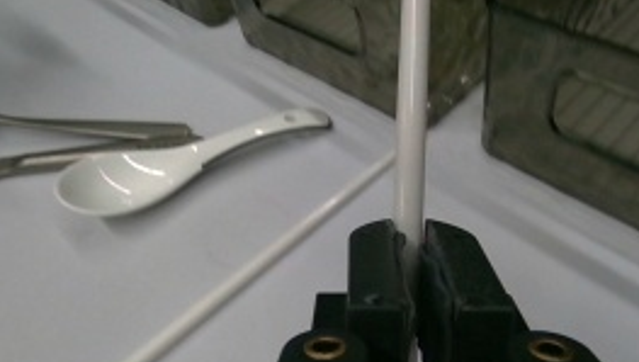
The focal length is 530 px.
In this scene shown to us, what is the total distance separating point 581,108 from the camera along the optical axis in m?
0.253

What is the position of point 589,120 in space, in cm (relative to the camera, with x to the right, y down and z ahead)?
(12.9, -2.9, 24.6)

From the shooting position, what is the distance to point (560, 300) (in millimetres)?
189

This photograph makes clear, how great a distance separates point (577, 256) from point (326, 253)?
0.101m

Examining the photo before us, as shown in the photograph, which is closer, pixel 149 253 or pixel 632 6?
pixel 149 253

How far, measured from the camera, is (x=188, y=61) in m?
0.346

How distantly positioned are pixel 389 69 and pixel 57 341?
0.188m

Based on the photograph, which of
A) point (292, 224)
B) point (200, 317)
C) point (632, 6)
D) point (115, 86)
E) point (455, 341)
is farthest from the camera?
point (115, 86)

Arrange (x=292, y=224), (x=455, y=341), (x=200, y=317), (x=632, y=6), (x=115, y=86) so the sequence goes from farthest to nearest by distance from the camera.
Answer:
(x=115, y=86)
(x=632, y=6)
(x=292, y=224)
(x=200, y=317)
(x=455, y=341)

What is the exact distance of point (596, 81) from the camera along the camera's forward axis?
0.579ft

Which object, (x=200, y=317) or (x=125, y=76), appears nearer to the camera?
(x=200, y=317)

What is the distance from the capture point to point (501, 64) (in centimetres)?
20.6

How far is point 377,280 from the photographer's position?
0.253ft

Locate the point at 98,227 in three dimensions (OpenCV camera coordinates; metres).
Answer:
(-0.108, 0.023, 0.265)

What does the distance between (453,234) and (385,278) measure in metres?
0.020

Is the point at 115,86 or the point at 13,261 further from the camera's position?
the point at 115,86

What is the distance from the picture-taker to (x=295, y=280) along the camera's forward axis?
220mm

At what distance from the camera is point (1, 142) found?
0.329 m

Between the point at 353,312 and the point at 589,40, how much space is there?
14.5 centimetres

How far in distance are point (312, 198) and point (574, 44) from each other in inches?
5.00

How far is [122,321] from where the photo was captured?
224 millimetres

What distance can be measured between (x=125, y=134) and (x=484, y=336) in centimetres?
27.0

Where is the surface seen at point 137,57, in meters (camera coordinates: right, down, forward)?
(-0.118, -0.080, 0.362)
